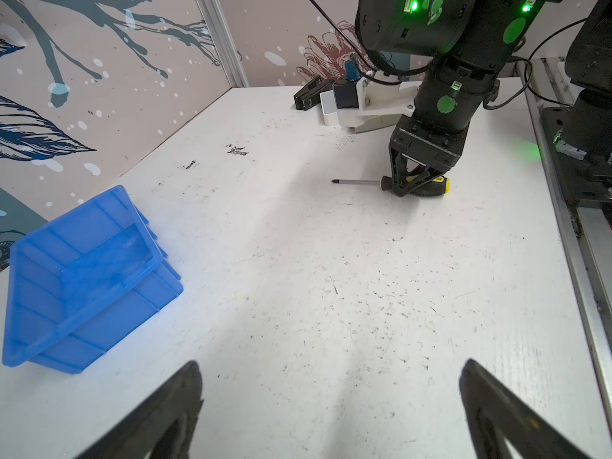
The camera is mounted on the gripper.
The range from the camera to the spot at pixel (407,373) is 202 millimeters.
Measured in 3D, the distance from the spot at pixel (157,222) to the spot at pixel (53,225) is 112 millimeters.
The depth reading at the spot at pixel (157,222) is 414 millimeters.
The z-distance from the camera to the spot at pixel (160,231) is 397 millimeters.
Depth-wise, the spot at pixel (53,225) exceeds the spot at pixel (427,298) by 129 millimeters.
